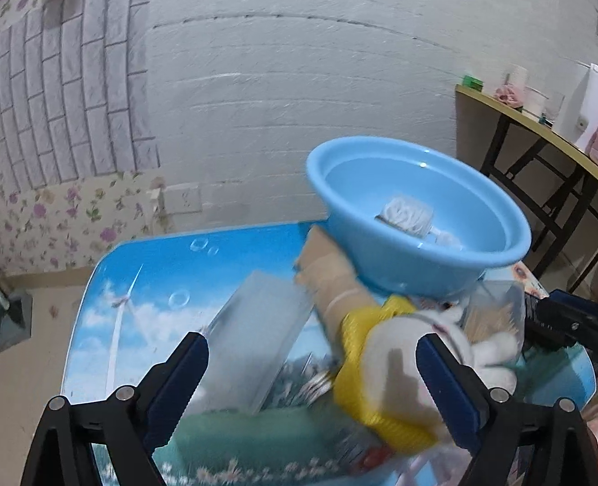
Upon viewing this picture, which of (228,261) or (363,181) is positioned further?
(363,181)

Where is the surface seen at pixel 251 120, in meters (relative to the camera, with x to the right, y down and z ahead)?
(-0.127, -0.322, 0.668)

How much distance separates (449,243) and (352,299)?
20.5cm

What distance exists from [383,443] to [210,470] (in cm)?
11.5

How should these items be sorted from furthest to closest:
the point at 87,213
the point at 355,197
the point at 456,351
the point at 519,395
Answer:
the point at 87,213
the point at 355,197
the point at 519,395
the point at 456,351

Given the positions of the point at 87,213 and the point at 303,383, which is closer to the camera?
the point at 303,383

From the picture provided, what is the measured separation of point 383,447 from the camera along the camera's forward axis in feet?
0.387

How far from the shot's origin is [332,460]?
14.1 cm

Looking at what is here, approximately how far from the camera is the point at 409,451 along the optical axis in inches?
4.32

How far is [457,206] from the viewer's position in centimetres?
33.1

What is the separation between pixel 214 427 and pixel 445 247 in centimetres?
20.5

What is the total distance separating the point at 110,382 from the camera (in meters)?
0.167

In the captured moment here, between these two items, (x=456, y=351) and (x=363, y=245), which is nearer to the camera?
(x=456, y=351)

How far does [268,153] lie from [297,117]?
13.0 cm

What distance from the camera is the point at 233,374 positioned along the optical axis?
0.539 feet

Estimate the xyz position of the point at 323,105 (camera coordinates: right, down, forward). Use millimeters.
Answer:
(63, -370, 674)

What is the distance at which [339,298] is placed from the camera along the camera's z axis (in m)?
0.202

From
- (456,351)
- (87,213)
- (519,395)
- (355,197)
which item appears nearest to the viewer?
(456,351)

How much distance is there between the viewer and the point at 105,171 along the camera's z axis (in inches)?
25.43

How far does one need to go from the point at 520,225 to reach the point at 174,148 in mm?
763

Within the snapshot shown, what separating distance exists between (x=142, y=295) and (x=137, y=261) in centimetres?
5.4

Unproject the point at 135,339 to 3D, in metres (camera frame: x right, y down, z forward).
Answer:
(-0.146, 0.083, 0.202)

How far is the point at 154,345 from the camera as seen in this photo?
20.1 centimetres
